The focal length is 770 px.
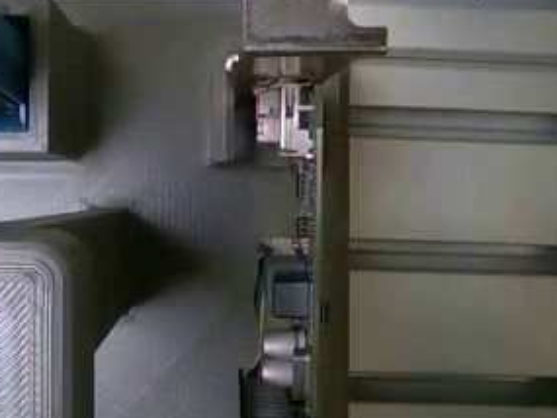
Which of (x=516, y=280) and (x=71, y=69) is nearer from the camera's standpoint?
(x=71, y=69)

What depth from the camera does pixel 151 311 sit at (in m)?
0.218

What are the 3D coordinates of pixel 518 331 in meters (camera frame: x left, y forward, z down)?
(-0.070, 0.233, 0.036)

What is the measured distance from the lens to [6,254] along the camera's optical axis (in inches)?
3.10

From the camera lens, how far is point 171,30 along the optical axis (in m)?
0.218

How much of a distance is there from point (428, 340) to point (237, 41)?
10.4 centimetres

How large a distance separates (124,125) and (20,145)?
4.5 centimetres

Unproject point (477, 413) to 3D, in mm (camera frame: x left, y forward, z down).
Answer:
(-58, 232, 60)

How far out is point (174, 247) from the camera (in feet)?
0.718

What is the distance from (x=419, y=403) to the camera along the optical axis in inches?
9.08

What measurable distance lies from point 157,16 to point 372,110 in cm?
6.8

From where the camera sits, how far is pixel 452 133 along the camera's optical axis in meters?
0.230

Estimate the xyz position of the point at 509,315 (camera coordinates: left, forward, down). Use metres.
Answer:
(-0.067, 0.232, 0.031)

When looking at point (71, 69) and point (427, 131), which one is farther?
point (427, 131)

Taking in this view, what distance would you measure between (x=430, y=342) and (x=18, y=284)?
0.562 ft

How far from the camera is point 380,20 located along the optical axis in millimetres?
228

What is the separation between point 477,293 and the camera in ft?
0.760

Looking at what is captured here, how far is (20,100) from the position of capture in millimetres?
175

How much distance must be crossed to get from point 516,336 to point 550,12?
0.316 ft

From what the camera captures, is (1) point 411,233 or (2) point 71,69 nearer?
(2) point 71,69
